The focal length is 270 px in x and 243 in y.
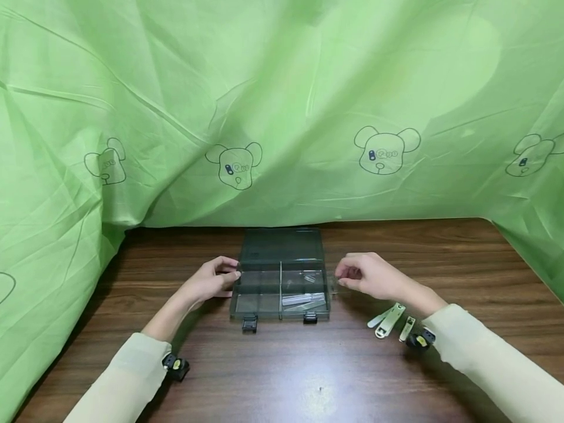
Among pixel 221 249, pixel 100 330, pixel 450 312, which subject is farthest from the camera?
pixel 221 249

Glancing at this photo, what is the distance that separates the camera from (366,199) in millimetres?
629

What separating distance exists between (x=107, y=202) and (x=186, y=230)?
20.6 centimetres

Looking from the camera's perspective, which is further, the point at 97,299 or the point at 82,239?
the point at 97,299

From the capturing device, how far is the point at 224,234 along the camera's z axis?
760 millimetres

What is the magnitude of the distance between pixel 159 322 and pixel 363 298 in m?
0.39

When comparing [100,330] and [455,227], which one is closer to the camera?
[100,330]

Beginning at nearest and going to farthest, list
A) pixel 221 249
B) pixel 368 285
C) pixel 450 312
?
pixel 450 312
pixel 368 285
pixel 221 249

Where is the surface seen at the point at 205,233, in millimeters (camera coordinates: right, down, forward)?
(-211, 67, 758)

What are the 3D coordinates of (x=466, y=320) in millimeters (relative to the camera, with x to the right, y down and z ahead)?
(262, 171, 382)

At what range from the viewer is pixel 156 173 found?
53.6 centimetres

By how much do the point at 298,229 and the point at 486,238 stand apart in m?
0.48

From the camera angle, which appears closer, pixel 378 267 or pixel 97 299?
pixel 378 267

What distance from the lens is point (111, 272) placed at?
0.66 meters

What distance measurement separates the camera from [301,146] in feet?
1.70

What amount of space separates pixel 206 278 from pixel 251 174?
23.7 centimetres

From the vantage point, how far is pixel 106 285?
2.070 feet

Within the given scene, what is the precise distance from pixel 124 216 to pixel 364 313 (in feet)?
1.90

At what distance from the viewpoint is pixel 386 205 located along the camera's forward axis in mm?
650

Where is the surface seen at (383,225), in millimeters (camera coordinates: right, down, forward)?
(276, 43, 735)

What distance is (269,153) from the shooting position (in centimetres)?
51.9

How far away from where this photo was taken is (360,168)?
57.5 centimetres

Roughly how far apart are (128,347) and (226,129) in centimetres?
41.0
